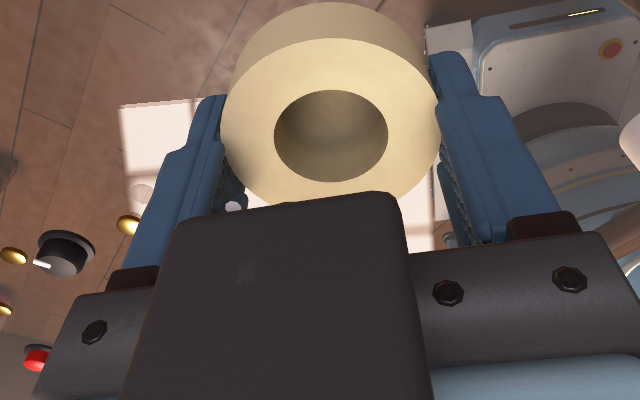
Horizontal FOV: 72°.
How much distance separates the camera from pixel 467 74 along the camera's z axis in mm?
127

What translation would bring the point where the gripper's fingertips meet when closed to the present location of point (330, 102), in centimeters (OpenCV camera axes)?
(0.0, -0.1, -0.4)

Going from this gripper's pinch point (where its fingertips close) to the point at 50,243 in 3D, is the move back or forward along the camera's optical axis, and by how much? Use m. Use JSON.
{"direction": "forward", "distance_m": 0.325}

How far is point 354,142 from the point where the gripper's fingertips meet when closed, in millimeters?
16

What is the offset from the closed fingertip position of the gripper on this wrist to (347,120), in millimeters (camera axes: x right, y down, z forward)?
(6, 4, 1)

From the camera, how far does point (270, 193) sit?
15.1 centimetres

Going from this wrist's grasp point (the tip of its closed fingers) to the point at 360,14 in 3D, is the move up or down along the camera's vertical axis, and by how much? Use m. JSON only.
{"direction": "up", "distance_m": 0.021}

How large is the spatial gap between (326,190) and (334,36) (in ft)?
0.181

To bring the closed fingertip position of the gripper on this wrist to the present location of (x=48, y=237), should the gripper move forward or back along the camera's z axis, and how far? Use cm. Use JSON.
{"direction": "forward", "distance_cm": 33.0}

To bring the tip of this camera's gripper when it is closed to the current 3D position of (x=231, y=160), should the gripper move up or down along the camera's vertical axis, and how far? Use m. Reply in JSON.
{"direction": "down", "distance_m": 0.020}

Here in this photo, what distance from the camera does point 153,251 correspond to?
0.333 ft

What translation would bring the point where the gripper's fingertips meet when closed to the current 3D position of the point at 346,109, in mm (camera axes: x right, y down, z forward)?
(5, 1, -2)

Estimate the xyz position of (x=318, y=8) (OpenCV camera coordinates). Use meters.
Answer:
(0.000, -0.055, 0.126)

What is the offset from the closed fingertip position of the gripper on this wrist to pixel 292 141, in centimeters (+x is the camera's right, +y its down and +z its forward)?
(-1.4, 1.1, 0.2)

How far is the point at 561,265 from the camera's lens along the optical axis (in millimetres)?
67

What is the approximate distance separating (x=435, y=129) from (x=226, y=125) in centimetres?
6.3

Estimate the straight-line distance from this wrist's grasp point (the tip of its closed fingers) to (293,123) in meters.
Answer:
0.015

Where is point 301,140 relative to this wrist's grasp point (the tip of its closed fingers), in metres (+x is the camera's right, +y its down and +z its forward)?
(-0.011, 0.010, 0.006)

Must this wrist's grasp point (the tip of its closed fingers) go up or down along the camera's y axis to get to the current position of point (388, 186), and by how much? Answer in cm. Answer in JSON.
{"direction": "down", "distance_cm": 2.8}
